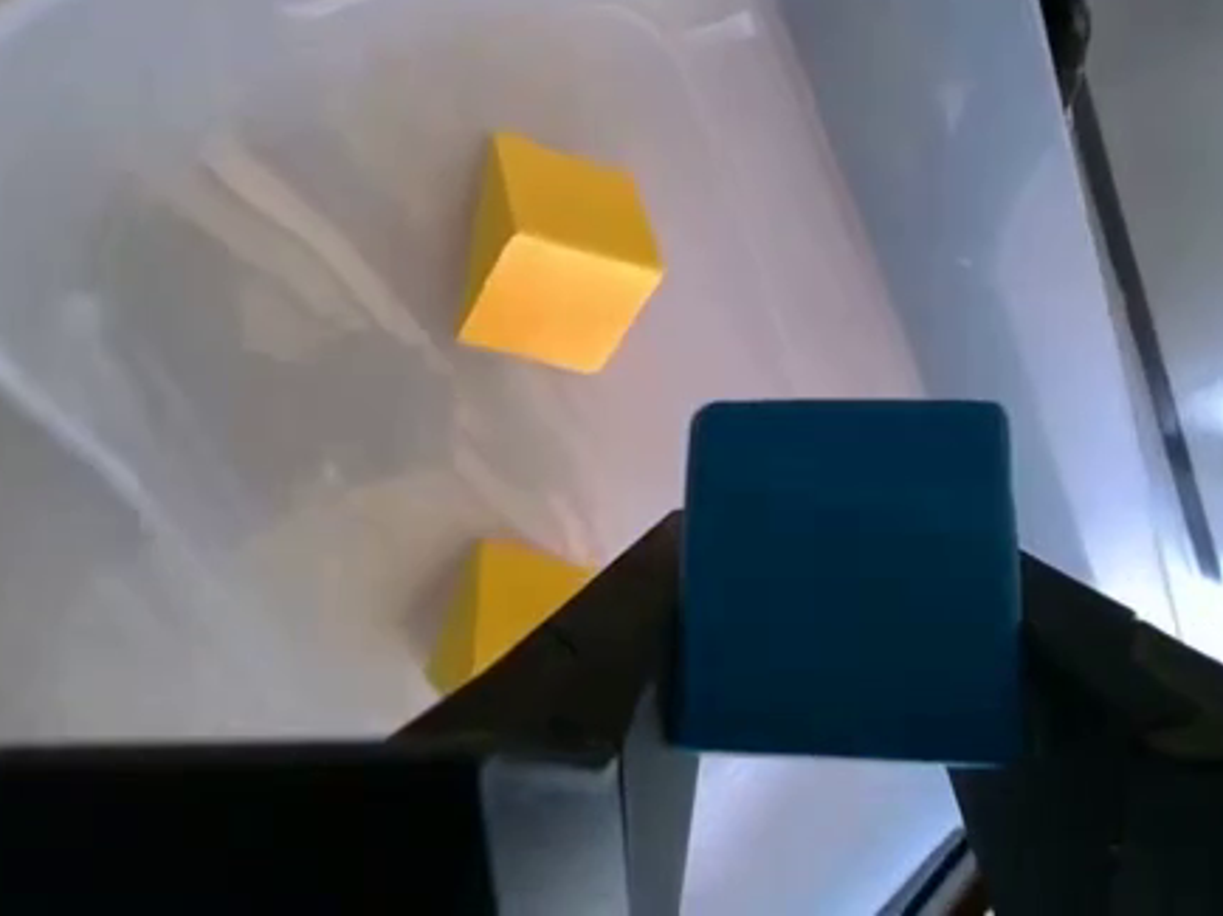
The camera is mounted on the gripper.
**Question:** Does the yellow block seen at [565, 266] fit in 6 centimetres of space side to side? (yes/no)
**Answer:** yes

**Question:** is the blue block seen at [846, 658] thinner than 1.6 centimetres across
(yes/no)
**Answer:** no

**Question:** How far is the blue block seen at [846, 658] away from the yellow block seen at [565, 266], in cm? Number only.
**Answer:** 10.9

